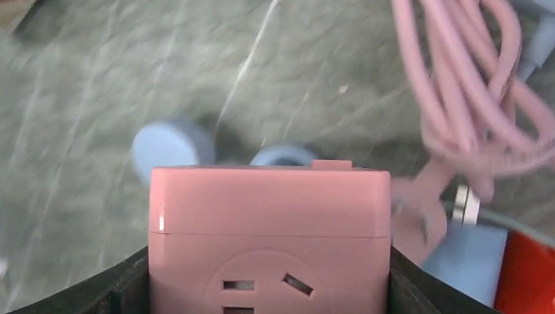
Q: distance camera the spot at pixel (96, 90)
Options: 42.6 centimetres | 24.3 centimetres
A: 24.3 centimetres
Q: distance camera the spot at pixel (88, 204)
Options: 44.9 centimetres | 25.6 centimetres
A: 25.6 centimetres
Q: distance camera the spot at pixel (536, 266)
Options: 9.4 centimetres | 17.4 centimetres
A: 17.4 centimetres
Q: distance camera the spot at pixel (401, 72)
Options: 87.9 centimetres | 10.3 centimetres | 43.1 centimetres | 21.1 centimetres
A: 21.1 centimetres
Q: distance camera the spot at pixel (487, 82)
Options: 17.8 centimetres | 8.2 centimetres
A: 17.8 centimetres
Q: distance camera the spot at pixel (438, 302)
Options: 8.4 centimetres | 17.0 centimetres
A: 8.4 centimetres
